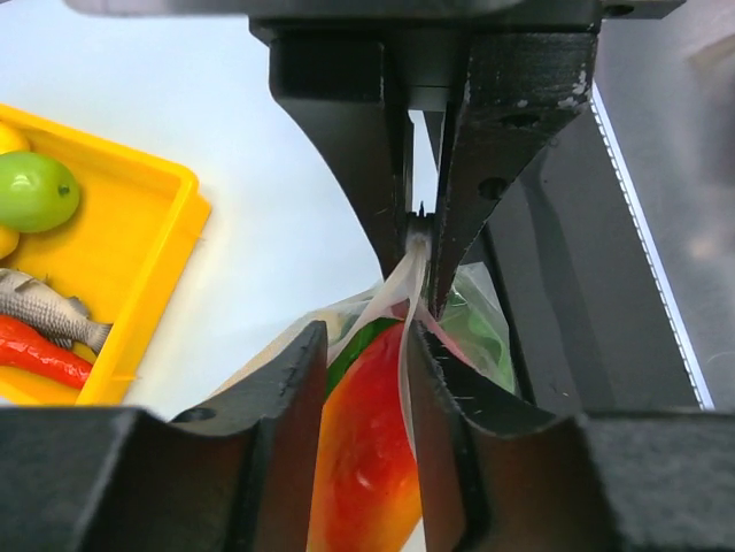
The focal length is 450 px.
Q: Should the camera swing right or left to bring the yellow tray at 121,253 toward the centre of the view?
A: left
Q: Would the green apple at 39,190 be in the half of this photo touching the neighbouring image if the neighbour went on the left?
A: yes
